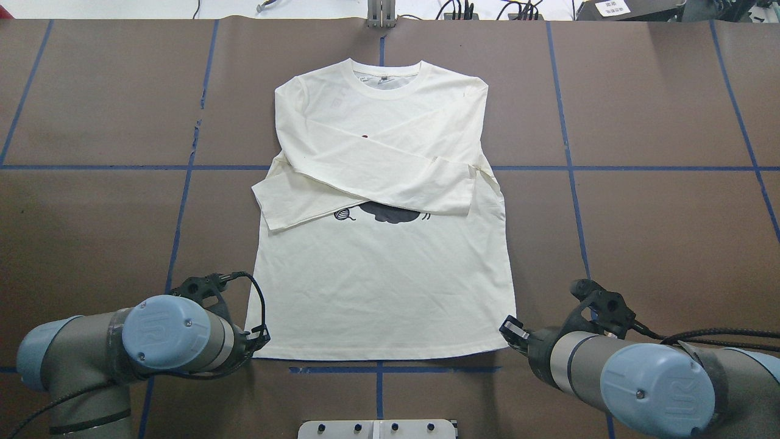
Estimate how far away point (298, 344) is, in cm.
76.7
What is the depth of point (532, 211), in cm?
86.6
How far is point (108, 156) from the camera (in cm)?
89.8
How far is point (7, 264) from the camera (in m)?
0.815
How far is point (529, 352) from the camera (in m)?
0.545
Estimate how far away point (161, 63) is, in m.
0.983
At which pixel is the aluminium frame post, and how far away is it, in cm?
(381, 13), 99.0 cm
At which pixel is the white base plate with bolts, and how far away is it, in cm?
(412, 428), 71.0 cm
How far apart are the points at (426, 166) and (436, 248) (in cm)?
17.5
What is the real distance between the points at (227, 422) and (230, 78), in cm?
71.7
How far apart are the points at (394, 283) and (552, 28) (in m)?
0.732
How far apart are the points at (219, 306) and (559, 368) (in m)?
0.454
